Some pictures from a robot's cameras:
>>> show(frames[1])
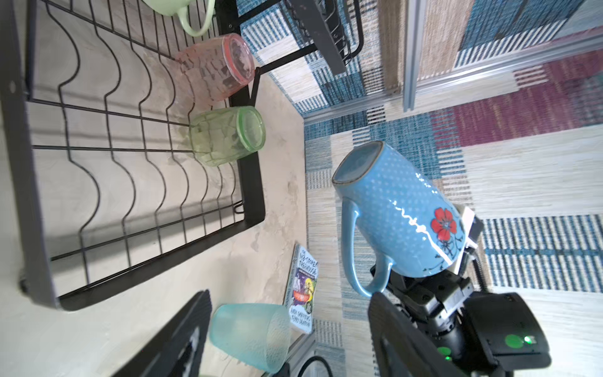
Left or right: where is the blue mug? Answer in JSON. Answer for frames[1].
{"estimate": "right"}
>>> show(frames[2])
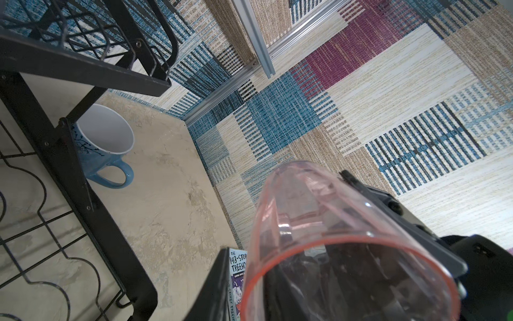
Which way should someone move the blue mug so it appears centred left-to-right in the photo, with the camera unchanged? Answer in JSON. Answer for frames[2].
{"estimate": "right"}
